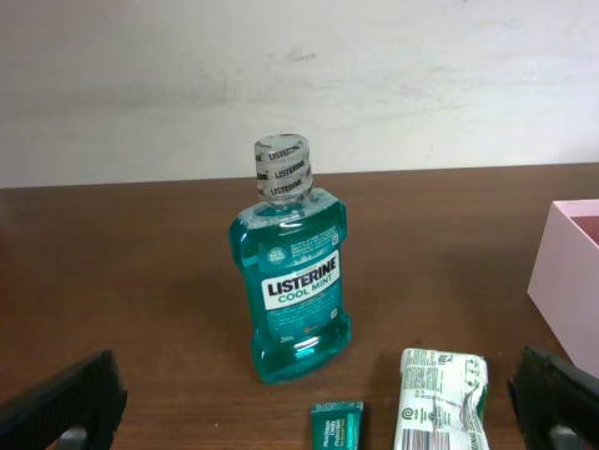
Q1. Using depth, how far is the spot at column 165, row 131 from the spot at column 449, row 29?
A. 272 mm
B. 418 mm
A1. B

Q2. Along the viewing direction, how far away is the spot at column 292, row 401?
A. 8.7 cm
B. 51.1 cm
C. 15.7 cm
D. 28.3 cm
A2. D

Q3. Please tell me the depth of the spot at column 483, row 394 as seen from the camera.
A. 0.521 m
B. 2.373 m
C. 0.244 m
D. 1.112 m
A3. C

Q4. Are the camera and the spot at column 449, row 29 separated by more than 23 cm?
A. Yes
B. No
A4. A

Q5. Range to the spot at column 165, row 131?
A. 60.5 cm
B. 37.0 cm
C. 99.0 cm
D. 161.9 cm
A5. A

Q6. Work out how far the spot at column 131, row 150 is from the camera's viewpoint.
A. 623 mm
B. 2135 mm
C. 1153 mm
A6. A

